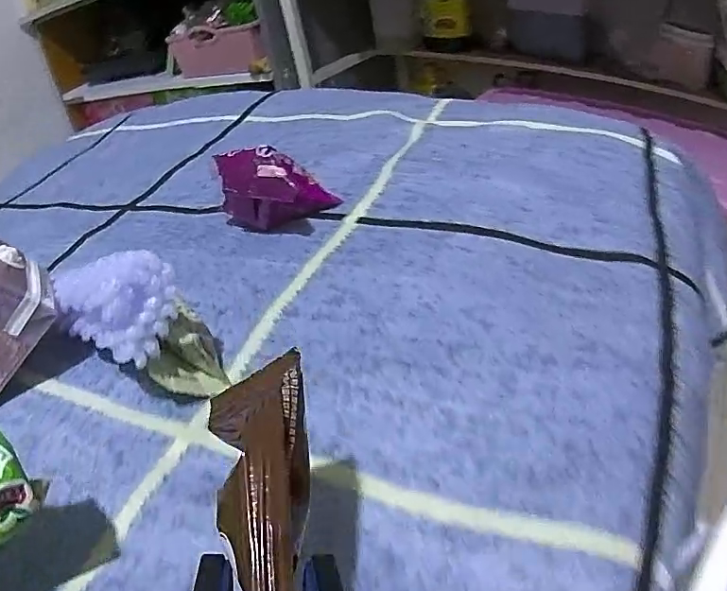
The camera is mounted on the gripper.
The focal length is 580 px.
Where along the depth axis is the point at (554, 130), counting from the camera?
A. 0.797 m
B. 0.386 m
B
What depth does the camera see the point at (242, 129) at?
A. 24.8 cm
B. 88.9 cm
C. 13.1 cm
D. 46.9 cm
D
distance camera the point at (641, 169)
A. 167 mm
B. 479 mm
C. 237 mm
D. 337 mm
D
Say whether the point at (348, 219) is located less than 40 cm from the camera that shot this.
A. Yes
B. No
A
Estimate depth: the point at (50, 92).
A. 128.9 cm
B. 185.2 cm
A
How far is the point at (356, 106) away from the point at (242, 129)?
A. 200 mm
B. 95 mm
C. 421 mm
B
